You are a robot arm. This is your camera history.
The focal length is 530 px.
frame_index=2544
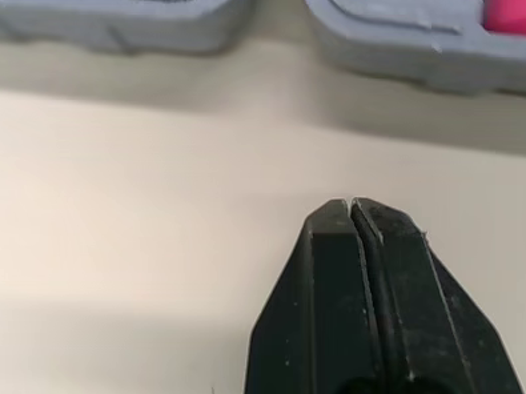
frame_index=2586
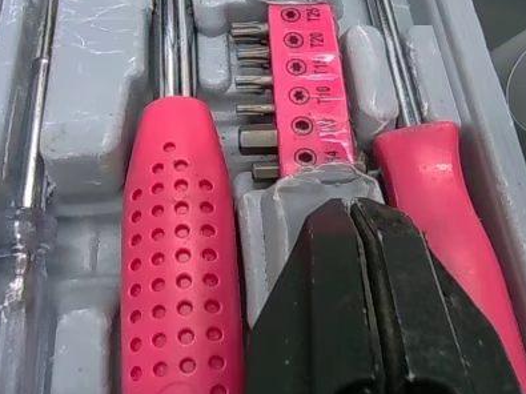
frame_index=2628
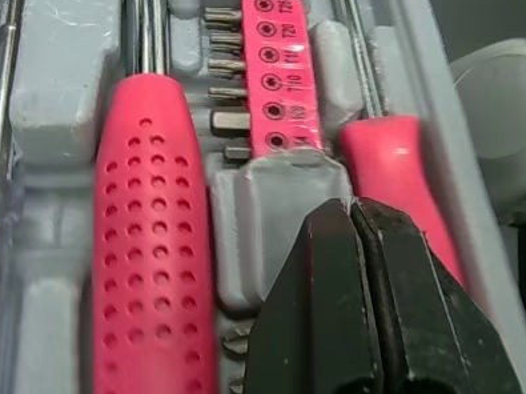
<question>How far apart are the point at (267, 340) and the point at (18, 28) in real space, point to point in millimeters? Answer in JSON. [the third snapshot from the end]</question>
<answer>{"value_mm": 88}</answer>
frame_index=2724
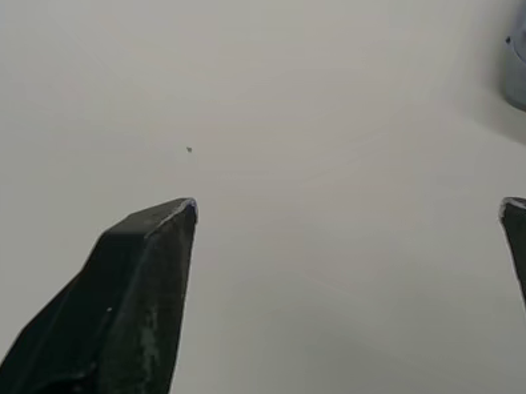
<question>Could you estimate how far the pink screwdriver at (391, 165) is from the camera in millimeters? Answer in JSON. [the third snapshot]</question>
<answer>{"value_mm": 111}</answer>
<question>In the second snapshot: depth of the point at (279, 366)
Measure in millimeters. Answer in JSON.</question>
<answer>{"value_mm": 64}</answer>
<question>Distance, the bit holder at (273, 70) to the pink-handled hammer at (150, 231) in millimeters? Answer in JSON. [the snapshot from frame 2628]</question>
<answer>{"value_mm": 46}</answer>
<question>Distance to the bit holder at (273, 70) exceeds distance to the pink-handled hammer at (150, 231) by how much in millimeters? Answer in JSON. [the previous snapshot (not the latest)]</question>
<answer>{"value_mm": 22}</answer>
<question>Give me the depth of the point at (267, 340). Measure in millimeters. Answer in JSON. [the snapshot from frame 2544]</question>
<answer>{"value_mm": 67}</answer>
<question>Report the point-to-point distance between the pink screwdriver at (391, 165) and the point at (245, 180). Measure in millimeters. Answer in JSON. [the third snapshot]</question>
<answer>{"value_mm": 32}</answer>
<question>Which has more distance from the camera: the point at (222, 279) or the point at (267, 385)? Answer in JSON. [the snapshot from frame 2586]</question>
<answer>{"value": "point at (222, 279)"}</answer>
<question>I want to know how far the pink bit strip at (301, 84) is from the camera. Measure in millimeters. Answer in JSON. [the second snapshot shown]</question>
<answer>{"value_mm": 109}</answer>
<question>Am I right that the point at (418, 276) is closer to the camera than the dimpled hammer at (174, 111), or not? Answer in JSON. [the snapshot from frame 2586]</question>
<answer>{"value": true}</answer>
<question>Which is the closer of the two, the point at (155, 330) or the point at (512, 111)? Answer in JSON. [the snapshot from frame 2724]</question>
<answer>{"value": "point at (155, 330)"}</answer>
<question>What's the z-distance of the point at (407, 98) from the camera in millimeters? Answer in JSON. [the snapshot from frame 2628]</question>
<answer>{"value_mm": 123}</answer>
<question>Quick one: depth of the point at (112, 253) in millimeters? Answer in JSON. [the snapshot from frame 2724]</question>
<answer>{"value_mm": 72}</answer>
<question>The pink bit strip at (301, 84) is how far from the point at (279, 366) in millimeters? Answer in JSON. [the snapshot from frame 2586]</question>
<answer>{"value_mm": 63}</answer>
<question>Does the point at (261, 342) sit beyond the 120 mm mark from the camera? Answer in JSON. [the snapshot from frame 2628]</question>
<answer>{"value": false}</answer>
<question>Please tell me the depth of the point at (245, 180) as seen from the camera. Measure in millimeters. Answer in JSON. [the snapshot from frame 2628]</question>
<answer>{"value_mm": 103}</answer>
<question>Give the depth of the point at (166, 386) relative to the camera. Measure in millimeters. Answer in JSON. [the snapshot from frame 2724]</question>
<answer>{"value_mm": 81}</answer>
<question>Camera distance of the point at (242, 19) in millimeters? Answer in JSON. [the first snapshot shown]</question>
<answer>{"value_mm": 106}</answer>
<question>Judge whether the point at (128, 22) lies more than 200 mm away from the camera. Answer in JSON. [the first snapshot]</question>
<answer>{"value": false}</answer>
